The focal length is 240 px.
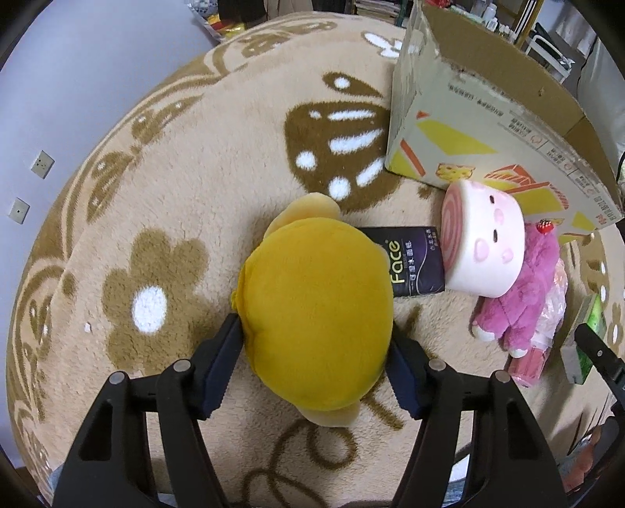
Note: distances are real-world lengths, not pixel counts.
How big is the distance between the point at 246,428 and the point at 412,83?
24.7 cm

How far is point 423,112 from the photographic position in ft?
0.350

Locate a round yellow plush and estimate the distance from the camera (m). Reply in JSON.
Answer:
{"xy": [316, 305], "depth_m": 0.092}

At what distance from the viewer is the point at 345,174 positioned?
17.5 cm

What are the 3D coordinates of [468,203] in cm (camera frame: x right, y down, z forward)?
(9.7, -3.1, 12.1)

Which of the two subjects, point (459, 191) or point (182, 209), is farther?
point (182, 209)

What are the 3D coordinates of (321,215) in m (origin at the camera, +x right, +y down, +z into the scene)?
(0.006, -0.019, 0.117)

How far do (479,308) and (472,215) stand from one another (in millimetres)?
81

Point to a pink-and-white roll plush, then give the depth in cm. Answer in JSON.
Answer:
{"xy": [484, 242], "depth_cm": 11.3}

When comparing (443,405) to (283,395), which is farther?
(283,395)

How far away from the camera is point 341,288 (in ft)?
0.303

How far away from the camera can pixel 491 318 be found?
134 mm

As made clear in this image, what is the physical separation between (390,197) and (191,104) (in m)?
0.217

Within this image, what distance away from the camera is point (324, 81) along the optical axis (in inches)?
7.78

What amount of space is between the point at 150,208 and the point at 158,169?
39 millimetres

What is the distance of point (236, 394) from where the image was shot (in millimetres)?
135

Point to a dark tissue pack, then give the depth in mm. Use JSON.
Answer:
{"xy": [418, 262], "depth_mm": 140}

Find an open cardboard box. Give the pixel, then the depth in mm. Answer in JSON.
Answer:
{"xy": [469, 129], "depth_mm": 103}

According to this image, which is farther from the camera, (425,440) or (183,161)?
(183,161)

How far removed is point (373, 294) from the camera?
0.301ft

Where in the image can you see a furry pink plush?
[524, 313]

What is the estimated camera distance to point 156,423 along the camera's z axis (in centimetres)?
12.3
